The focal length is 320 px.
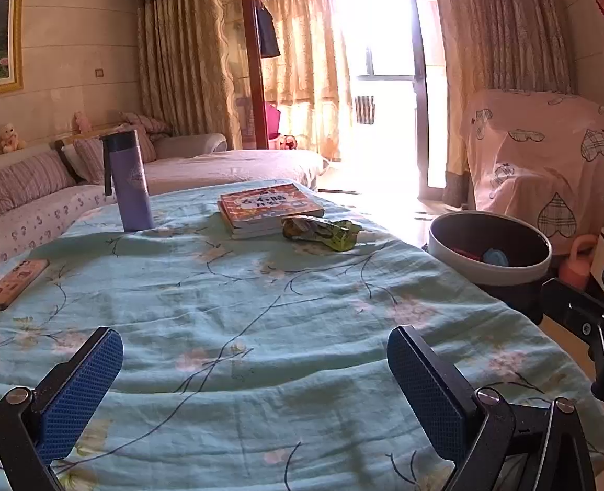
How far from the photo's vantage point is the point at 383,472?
162 mm

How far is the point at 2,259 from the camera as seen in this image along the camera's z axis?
996 millimetres

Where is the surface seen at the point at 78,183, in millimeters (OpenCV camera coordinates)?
(-1571, -438, 1860)

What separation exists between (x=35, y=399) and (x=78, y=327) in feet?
1.003

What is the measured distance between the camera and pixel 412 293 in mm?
348

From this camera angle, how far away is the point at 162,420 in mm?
199

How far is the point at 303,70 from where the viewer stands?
3.542m

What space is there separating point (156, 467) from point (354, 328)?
0.696 ft

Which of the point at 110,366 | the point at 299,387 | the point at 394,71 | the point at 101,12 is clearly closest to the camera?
the point at 110,366

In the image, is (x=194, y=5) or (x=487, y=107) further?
(x=194, y=5)

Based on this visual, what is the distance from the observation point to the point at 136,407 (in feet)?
0.678

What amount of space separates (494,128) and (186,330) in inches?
70.51

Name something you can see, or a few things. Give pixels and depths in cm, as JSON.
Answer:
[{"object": "book", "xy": [268, 208], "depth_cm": 55.8}]

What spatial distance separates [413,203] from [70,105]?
9.408ft

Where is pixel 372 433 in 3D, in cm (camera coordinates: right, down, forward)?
(5.3, 12.7, 19.1)

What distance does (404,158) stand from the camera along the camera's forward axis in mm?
3282

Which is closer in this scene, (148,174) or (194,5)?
(148,174)

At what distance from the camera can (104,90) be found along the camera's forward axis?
2.274 m
